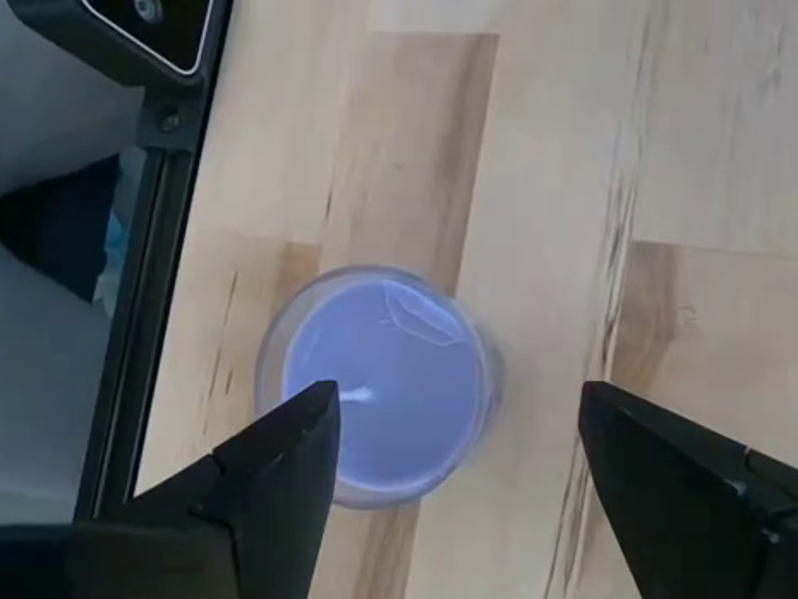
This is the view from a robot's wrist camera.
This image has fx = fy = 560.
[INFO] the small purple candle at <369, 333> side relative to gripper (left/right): Left
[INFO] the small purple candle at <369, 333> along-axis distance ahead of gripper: 0.02 m
